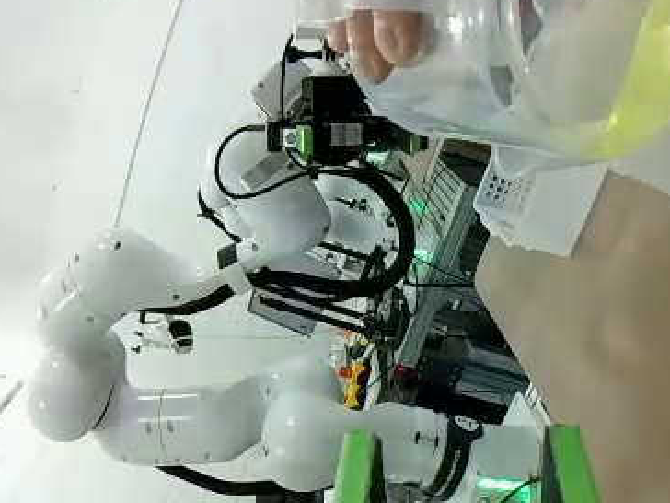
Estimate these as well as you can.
[request] how far away is point 199,63 from the camera in this shot
(in feet)
[reply] 13.7
[request] Does point 41,258 sit beyond the 7 feet mark from the camera?
[reply] yes
[request] Report the depth value at point 30,135. (in feet)
[reply] 13.8
[request] For this image, determine the depth of point 113,170. (in feet)
[reply] 14.1
[request] I want to know how far point 28,227 is from the camera. (in feet)
[reply] 14.2
[request] For this image, determine the depth of point 19,238. (in feet)
[reply] 14.2
[request] How far away does point 70,34 sit from the point where this was shot, in feet?
[reply] 13.3
